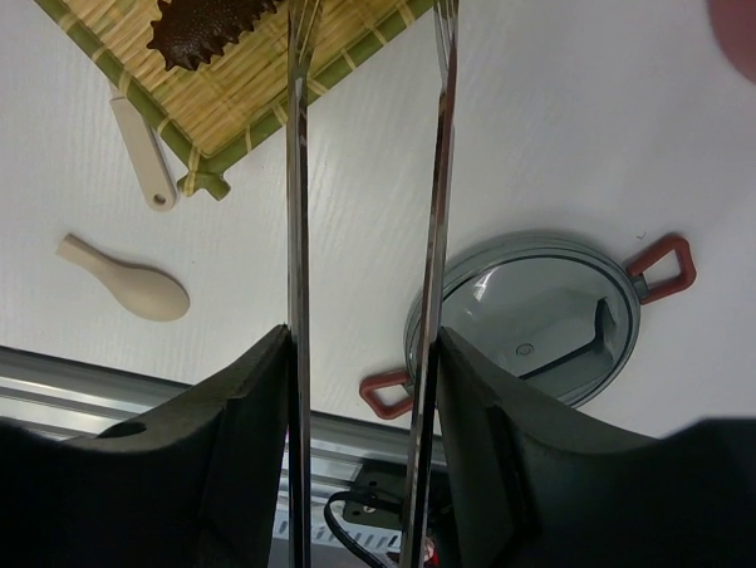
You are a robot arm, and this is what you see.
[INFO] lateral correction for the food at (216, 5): Left
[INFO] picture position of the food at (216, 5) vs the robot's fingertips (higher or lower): Higher
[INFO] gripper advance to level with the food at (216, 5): 115mm
